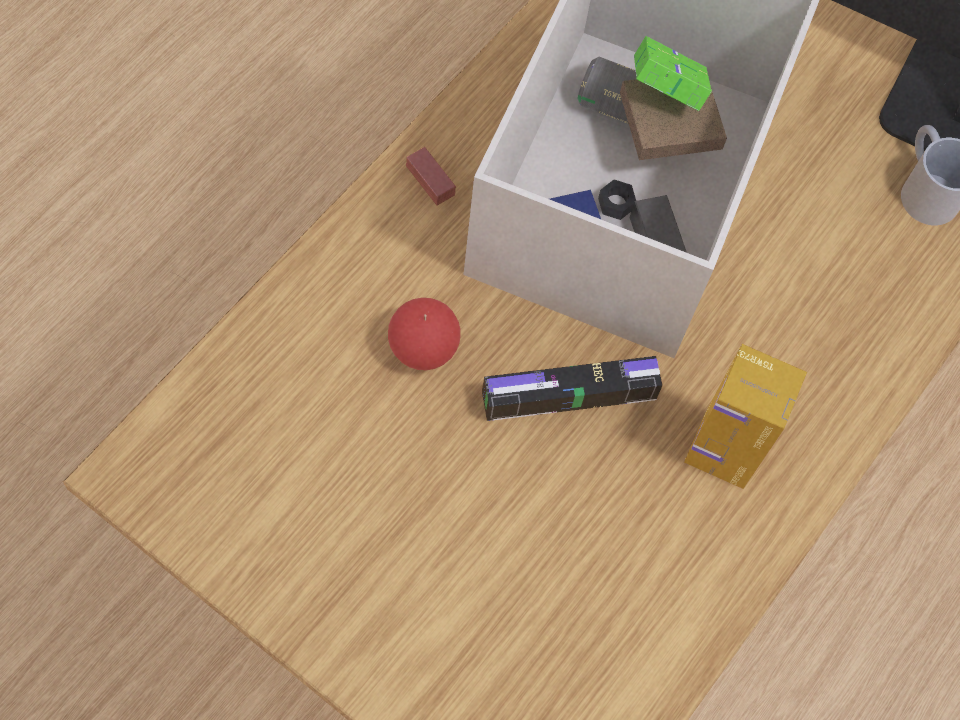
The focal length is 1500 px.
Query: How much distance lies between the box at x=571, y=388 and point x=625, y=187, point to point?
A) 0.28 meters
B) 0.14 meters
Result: A
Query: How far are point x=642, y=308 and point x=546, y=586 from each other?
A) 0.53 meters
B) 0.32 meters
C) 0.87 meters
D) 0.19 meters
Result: B
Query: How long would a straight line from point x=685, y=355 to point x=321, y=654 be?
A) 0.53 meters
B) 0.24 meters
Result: A
